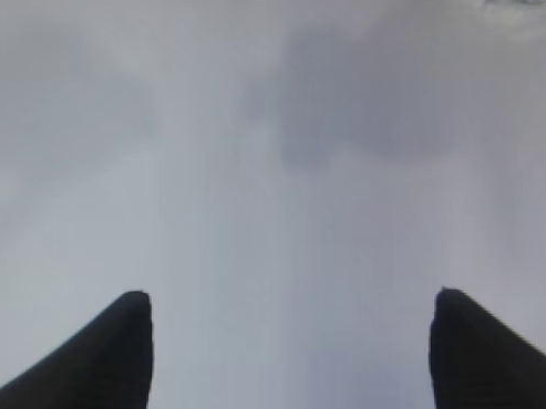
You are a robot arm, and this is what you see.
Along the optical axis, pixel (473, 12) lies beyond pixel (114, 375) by 7in.
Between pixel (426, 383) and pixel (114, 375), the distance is 9in.
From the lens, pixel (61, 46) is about 10in away.
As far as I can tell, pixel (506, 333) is 4in from the camera.
